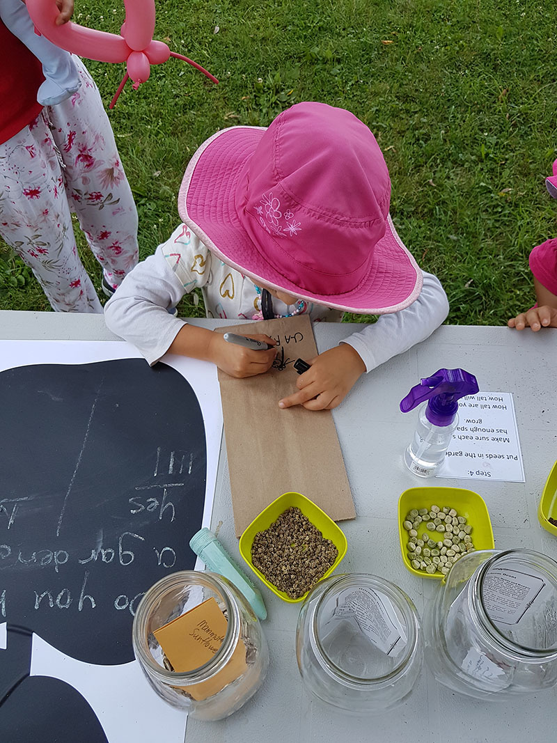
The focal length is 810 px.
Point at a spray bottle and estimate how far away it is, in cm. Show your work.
Pixel: (435, 418)
Edges: (416, 474), (452, 369)
Size in pixels = sqrt((452 - 416)**2 + (474 - 369)**2) = 111 px
True size ~ 12.4 cm
Distance = focal length * true size / size in pixels = 810 * 12.4 / 111 = 90.5 cm
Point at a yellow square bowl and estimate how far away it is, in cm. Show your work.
Pixel: (273, 517)
Edges: (239, 547), (334, 522)
Size in pixels = sqrt((334 - 239)**2 + (547 - 522)**2) = 98 px
True size ~ 11.3 cm
Distance = focal length * true size / size in pixels = 810 * 11.3 / 98 = 93.4 cm
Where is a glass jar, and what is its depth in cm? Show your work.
Pixel: (235, 634)
Edges: (167, 576), (235, 710)
Size in pixels = sqrt((235 - 167)**2 + (710 - 576)**2) = 150 px
True size ~ 14.8 cm
Distance = focal length * true size / size in pixels = 810 * 14.8 / 150 = 79.9 cm
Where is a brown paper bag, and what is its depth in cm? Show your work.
Pixel: (280, 432)
Edges: (263, 321), (289, 490)
Size in pixels = sqrt((289 - 263)**2 + (490 - 321)**2) = 171 px
True size ~ 21.4 cm
Distance = focal length * true size / size in pixels = 810 * 21.4 / 171 = 101.4 cm
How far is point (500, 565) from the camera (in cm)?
78.6
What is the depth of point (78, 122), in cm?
124.0
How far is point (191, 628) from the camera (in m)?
0.771
